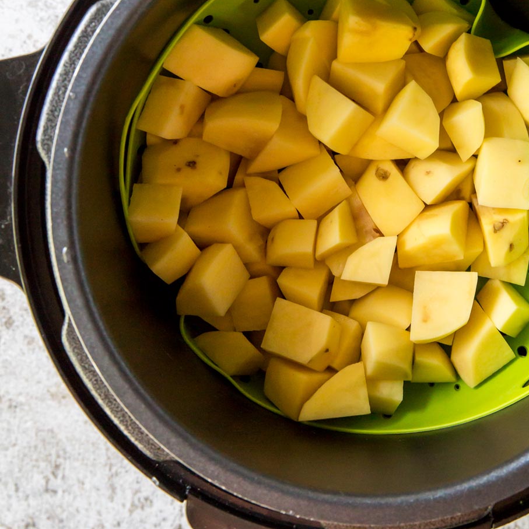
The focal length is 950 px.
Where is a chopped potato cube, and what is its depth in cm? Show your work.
Pixel: (210, 60)
Edge pixels: (171, 49), (252, 70)
Apparent size = √((252 - 171)² + (70 - 49)²) = 84 px
Actual size ≈ 3.4 cm
Depth = focal length × actual size / apparent size = 950 × 3.4 / 84 = 38.5 cm
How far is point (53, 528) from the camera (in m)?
0.476
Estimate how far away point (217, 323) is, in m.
0.411
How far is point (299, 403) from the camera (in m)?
0.395
